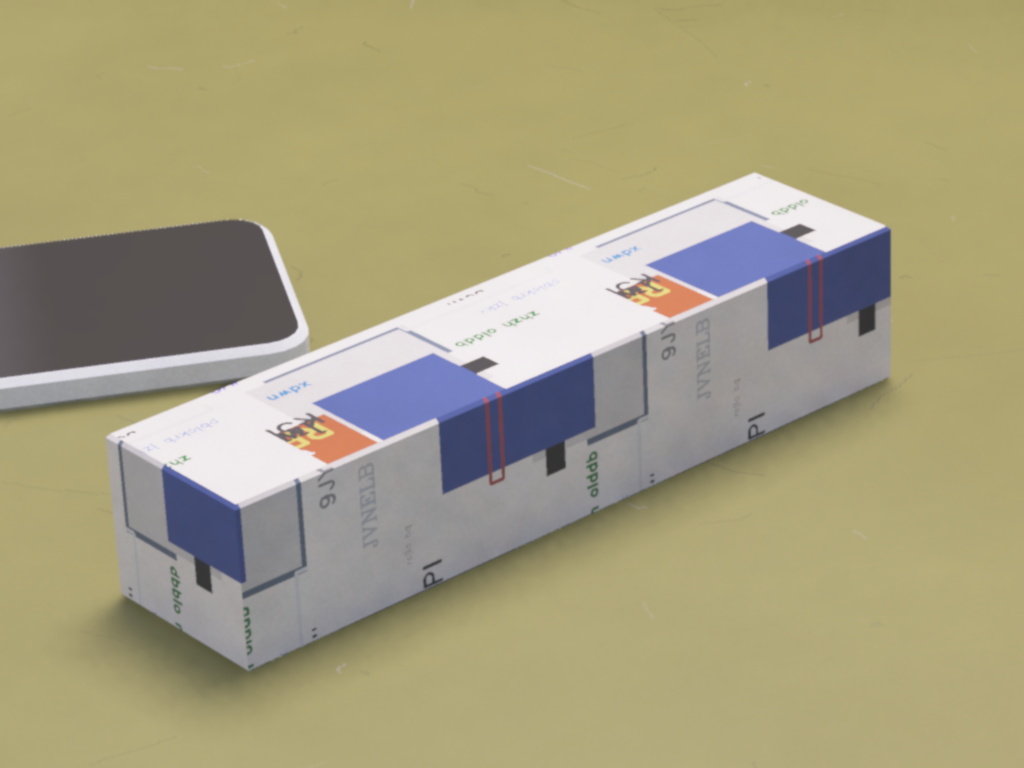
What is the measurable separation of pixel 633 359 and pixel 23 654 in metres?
0.139

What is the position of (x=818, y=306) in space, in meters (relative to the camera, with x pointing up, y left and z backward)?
(0.017, -0.066, -0.835)

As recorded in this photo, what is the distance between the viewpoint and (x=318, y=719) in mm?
742

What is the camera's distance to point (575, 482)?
31.58 inches

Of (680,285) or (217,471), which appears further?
(680,285)

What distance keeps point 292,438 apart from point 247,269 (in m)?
0.146

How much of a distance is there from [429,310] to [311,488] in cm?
7.4

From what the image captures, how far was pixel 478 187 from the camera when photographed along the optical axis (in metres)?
0.962

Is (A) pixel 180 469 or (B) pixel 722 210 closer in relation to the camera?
(A) pixel 180 469

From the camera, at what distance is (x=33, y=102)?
1.022 m

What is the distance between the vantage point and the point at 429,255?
927 mm

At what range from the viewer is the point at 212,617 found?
76.1 centimetres

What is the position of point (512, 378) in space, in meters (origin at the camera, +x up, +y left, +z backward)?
(0.001, 0.000, -0.785)

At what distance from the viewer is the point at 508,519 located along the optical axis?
79.3cm

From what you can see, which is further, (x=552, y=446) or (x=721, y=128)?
(x=721, y=128)

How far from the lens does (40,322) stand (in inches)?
34.80

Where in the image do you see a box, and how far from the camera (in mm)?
(495, 416), 780 mm

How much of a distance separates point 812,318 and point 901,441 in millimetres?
33
